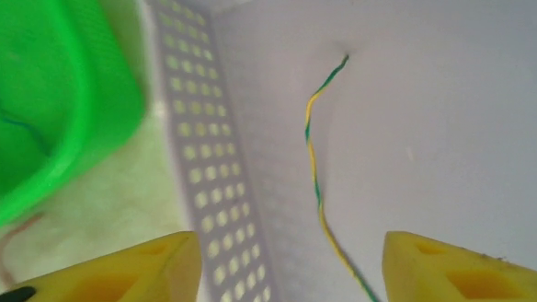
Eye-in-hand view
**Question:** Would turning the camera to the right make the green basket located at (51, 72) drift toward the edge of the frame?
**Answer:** Yes.

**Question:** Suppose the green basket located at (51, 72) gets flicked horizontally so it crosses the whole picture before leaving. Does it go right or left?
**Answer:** Right.

